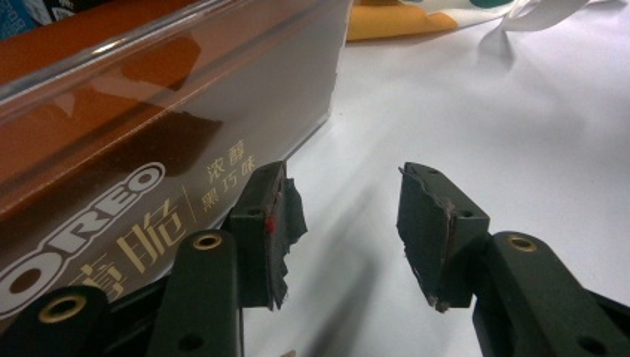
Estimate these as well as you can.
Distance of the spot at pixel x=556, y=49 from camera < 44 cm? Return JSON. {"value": true}
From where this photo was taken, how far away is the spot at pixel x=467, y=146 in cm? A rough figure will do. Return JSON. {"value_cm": 16}
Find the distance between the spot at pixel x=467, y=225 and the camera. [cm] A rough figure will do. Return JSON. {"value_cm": 7}
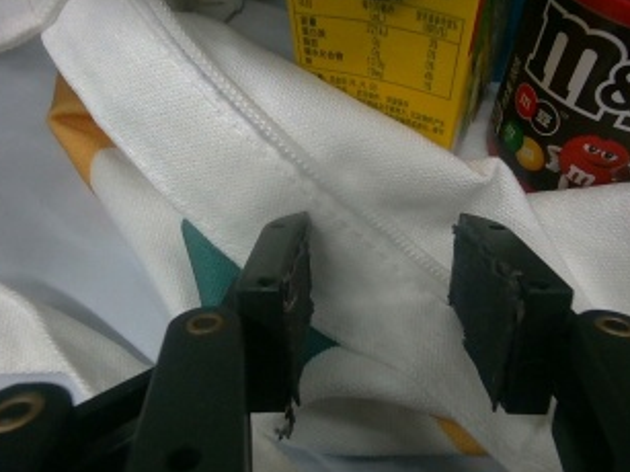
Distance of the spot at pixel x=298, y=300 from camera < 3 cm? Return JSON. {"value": false}
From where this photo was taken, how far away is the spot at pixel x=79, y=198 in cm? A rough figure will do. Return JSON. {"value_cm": 15}
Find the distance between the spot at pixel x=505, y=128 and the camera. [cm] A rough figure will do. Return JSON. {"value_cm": 13}
